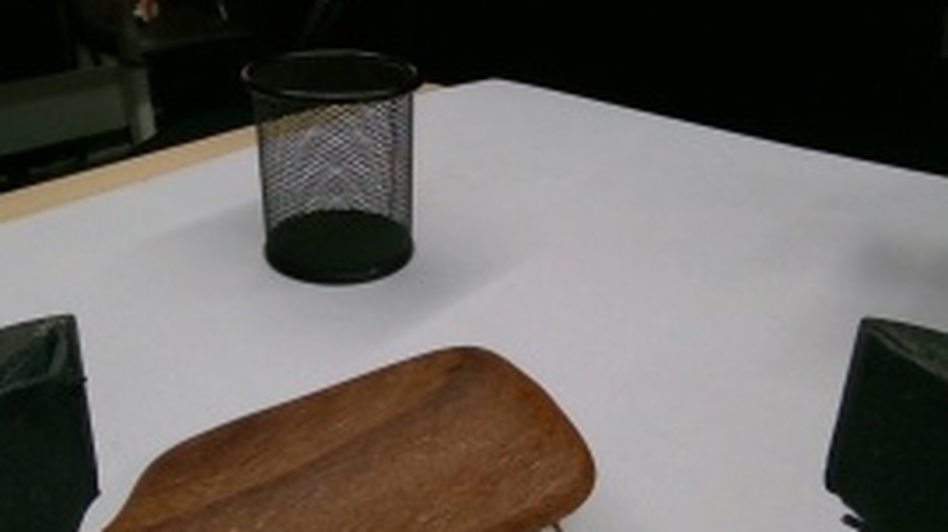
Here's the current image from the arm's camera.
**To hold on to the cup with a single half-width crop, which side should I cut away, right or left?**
Right

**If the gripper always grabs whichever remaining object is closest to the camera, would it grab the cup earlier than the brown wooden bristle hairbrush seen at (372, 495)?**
No

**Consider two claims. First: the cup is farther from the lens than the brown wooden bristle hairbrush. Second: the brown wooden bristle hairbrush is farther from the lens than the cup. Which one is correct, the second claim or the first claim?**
The first claim

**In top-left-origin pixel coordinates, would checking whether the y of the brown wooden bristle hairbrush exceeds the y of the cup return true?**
Yes

